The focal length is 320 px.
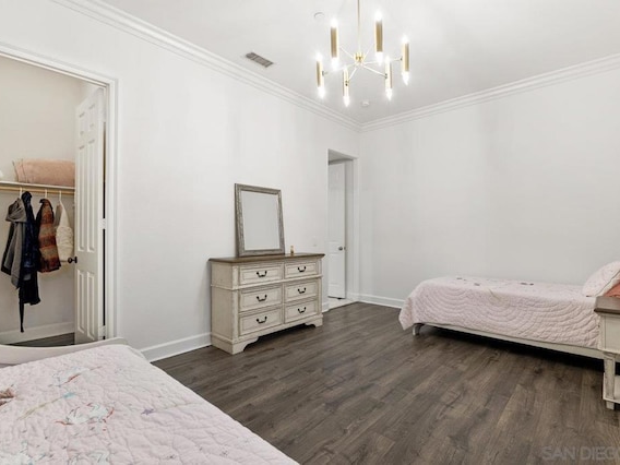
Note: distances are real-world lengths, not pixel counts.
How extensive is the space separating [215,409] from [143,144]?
264cm

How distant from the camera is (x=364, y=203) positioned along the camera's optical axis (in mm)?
5452

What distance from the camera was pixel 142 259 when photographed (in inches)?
117

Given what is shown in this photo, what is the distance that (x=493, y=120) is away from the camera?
4.09 m

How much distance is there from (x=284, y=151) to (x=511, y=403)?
352 cm

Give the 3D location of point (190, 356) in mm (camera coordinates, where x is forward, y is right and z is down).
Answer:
(3121, -1122, 1170)

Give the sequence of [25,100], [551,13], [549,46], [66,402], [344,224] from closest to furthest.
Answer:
1. [66,402]
2. [551,13]
3. [549,46]
4. [25,100]
5. [344,224]

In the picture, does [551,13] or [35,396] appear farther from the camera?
[551,13]

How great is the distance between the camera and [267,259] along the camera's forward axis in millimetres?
3475

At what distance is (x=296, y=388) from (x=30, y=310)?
3.25 metres

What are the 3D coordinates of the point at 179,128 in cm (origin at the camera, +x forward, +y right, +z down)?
(322, -126, -101)

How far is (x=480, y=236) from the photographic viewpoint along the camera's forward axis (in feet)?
13.8

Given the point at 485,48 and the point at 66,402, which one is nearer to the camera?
the point at 66,402

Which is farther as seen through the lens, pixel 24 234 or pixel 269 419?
pixel 24 234

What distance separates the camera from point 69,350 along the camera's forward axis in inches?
67.7

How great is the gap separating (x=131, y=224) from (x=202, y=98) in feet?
4.81

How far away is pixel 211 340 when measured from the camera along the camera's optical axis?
3.43 metres

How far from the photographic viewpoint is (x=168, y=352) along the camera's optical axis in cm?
312

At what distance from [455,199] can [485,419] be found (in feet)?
10.2

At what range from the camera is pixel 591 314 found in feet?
8.53

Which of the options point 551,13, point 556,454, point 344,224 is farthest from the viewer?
point 344,224

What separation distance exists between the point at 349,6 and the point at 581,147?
2975 millimetres

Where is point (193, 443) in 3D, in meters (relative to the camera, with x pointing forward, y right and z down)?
(0.87, -0.30, 0.56)
